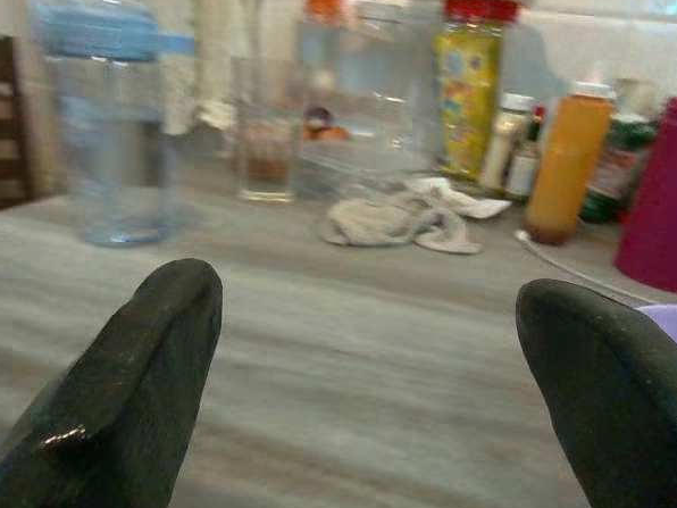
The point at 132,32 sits 31.3 cm from the camera.
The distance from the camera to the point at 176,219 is 45.3 cm.
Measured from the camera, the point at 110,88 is 32.1 cm away.
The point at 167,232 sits 41.4 cm from the camera.
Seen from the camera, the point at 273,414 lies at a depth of 22.8 cm.
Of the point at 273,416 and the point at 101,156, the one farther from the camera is the point at 101,156.
